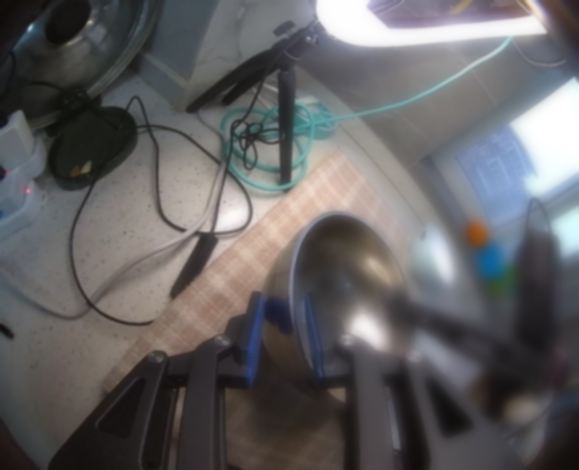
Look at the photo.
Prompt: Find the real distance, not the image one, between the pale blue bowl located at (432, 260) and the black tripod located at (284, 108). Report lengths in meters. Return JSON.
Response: {"answer_m": 0.287}

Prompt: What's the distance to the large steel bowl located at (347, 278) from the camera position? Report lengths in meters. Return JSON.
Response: {"answer_m": 0.185}

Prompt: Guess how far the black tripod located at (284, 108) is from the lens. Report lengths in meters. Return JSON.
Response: {"answer_m": 0.211}

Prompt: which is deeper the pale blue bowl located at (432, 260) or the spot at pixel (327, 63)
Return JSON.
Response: {"answer": "spot at pixel (327, 63)"}

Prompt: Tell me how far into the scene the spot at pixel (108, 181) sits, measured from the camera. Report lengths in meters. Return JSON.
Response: {"answer_m": 0.190}

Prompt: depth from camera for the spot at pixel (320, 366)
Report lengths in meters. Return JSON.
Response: {"answer_m": 0.070}

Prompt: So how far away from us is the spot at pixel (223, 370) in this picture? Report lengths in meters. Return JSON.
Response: {"answer_m": 0.067}

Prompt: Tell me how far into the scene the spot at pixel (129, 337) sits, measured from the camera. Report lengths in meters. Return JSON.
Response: {"answer_m": 0.158}

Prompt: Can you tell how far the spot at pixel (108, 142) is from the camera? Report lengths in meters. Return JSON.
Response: {"answer_m": 0.189}

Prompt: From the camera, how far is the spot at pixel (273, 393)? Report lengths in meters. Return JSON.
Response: {"answer_m": 0.177}

